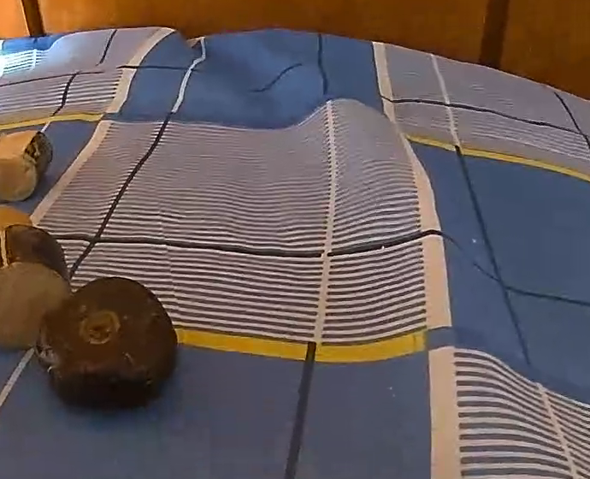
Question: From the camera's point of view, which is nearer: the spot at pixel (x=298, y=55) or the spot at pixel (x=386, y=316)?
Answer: the spot at pixel (x=386, y=316)

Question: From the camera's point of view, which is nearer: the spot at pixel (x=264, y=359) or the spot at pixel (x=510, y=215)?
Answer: the spot at pixel (x=264, y=359)

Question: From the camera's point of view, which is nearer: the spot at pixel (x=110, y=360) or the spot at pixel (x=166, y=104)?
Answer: the spot at pixel (x=110, y=360)

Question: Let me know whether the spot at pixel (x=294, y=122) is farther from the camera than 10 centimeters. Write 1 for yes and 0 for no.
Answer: 1

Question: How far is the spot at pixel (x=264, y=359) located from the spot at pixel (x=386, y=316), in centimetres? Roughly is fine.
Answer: 4 centimeters

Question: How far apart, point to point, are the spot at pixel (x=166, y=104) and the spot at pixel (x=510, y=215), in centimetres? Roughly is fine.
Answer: 20 centimeters

